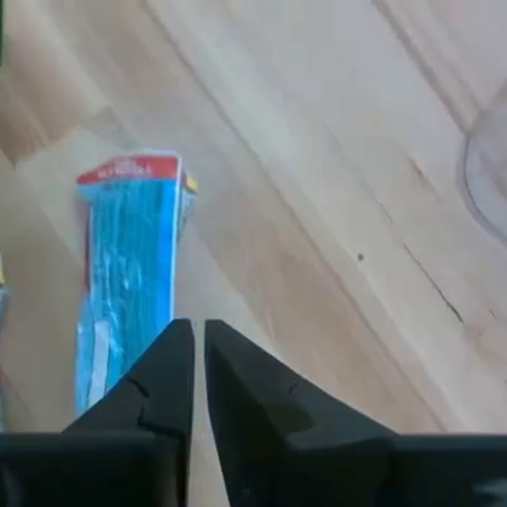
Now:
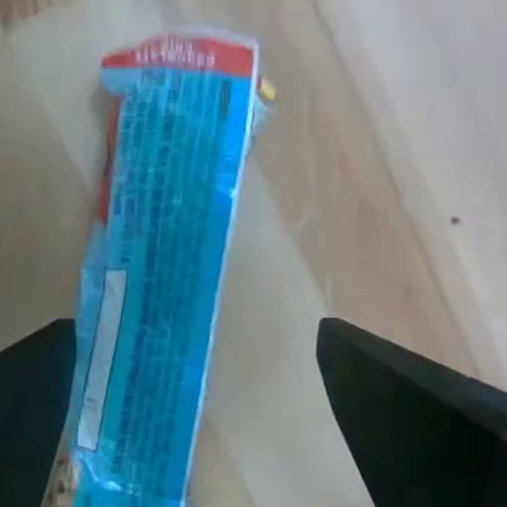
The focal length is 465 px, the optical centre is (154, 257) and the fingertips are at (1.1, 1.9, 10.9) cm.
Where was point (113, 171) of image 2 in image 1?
[90, 254]
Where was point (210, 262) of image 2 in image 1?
[162, 308]
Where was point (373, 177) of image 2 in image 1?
[291, 234]
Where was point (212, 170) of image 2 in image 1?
[155, 244]
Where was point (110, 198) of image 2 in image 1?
[90, 272]
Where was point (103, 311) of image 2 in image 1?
[95, 352]
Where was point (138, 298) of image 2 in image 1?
[119, 340]
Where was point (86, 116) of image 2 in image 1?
[73, 219]
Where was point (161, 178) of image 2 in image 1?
[122, 255]
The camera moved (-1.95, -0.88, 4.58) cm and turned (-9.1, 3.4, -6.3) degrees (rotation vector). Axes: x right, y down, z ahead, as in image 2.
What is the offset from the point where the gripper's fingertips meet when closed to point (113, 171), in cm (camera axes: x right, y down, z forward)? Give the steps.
Match in image 1: (90, 254)
Lens distortion: small
Corrected for the turn = (90, 254) rotated by (9.1, -3.4, 6.3) degrees = (65, 170)
Shift in x = 65 - 113 = -48 px
Pixels from centre = 65 - 154 = -89 px
Depth = (focal length * move right - pixels from centre * move ahead) / shift = (465 * (-1.95) - (-89) * 4.58) / (-48) = (-906.75 - (-407.62)) / (-48) = -499.13 / (-48) = 10.4 cm
Right of the camera = (x - centre x) * depth / focal length = (113 - 154) * 10.4 / 465 = -0.9 cm
Down from the camera = (y - centre y) * depth / focal length = (171 - 257) * 10.4 / 465 = -1.9 cm
Offset = (right, down, depth) - fingertips = (-0.9, -1.9, 10.4) - (1.1, 1.9, 10.9) = (-2.0, -3.8, -0.5) cm
If I closed now, would that point be between the fingertips? no
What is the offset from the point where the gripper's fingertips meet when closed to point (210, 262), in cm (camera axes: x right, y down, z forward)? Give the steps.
Match in image 1: (162, 308)
Lens distortion: small
Corrected for the turn = (162, 308) rotated by (9.1, -3.4, 6.3) degrees = (133, 233)
Shift in x = 133 - 210 = -77 px
Pixels from centre = 133 - 154 = -21 px
Depth = (focal length * move right - pixels from centre * move ahead) / shift = (465 * (-1.95) - (-21) * 4.58) / (-77) = (-906.75 - (-96.18)) / (-77) = -810.57 / (-77) = 10.5 cm
Right of the camera = (x - centre x) * depth / focal length = (210 - 154) * 10.5 / 465 = 1.3 cm
Down from the camera = (y - centre y) * depth / focal length = (262 - 257) * 10.5 / 465 = 0.1 cm
Offset = (right, down, depth) - fingertips = (1.3, 0.1, 10.5) - (1.1, 1.9, 10.9) = (0.2, -1.8, -0.4) cm
If I closed now, would that point be between the fingertips? maybe
